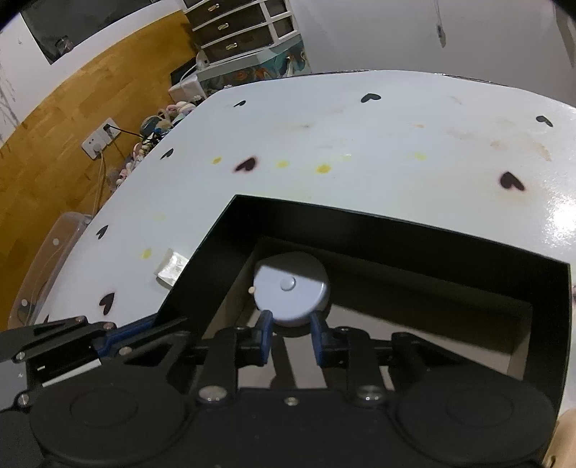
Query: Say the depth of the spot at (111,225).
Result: Estimated at 358 mm.
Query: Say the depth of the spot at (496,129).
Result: Estimated at 220 mm.
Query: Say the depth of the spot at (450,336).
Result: Estimated at 137 mm.
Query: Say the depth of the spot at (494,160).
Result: Estimated at 199 mm.
